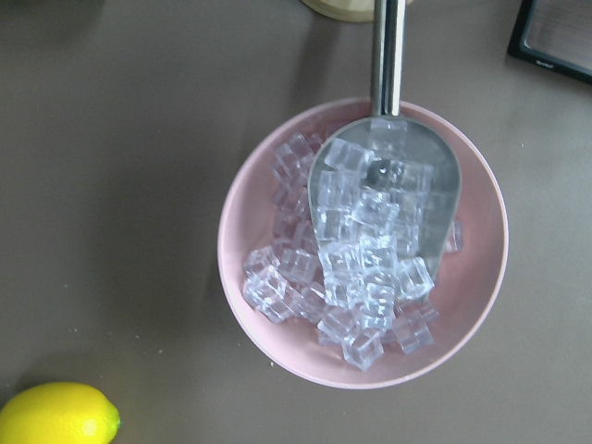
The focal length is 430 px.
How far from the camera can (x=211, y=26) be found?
0.359 m

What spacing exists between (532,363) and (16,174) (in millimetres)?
498

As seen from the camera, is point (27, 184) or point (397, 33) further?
point (27, 184)

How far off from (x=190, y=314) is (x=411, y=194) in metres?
0.215

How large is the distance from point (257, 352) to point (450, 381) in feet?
0.612

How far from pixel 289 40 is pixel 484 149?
0.202 meters

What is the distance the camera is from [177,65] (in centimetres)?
35.8

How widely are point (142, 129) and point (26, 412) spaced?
0.774 feet

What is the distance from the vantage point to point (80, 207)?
0.359 meters

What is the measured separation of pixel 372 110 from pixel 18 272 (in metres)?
0.315

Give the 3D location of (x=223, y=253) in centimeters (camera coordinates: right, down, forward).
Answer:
(-4.8, 2.2, 27.9)

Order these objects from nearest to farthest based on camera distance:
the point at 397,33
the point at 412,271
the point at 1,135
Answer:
1. the point at 397,33
2. the point at 412,271
3. the point at 1,135

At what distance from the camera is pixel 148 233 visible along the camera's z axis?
367 mm

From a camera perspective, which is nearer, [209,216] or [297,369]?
[297,369]

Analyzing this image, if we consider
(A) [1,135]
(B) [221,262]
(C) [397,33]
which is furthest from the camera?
(A) [1,135]

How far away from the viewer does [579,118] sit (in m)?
0.402

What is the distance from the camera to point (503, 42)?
38.7cm

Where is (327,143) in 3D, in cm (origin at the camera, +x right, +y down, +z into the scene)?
(2.0, -5.0, 27.8)

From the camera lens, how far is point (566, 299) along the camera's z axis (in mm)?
415

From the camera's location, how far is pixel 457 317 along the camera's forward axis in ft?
1.051

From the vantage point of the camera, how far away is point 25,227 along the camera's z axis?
355 mm

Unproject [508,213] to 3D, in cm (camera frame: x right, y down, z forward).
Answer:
(19.8, -0.7, 40.1)

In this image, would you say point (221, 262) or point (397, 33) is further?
point (221, 262)
